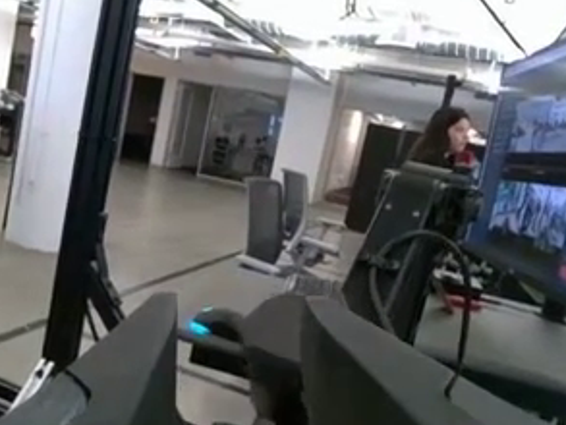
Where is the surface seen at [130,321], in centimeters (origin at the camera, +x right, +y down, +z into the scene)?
(-2.3, 1.6, 9.0)

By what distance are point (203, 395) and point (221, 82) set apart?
10.672ft

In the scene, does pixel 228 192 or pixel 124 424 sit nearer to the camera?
pixel 124 424

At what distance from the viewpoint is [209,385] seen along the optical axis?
3.001m

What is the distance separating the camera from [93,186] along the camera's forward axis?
68.9cm

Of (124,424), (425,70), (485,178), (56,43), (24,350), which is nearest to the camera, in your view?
(124,424)

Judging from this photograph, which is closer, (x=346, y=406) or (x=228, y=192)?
(x=346, y=406)

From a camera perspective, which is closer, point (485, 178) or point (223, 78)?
point (485, 178)

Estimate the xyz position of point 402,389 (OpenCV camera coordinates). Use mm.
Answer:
(13, 20, 73)

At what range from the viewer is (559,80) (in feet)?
3.705

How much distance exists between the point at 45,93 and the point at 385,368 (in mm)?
4333

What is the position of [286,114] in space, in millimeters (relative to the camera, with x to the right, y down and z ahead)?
(13, -820, 5352)

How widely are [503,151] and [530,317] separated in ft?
1.222

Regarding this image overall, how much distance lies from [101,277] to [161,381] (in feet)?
2.158

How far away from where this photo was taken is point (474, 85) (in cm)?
516.7

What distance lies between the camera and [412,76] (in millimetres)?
5172

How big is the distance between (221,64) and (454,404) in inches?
217.82

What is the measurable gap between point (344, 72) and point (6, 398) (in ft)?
15.767

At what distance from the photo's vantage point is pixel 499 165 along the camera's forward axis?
1354mm

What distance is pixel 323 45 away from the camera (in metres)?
5.207

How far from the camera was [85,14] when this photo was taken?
12.990ft

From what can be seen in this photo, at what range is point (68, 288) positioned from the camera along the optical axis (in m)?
0.702

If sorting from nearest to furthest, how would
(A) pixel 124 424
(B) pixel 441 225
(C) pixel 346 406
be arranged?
1. (A) pixel 124 424
2. (C) pixel 346 406
3. (B) pixel 441 225
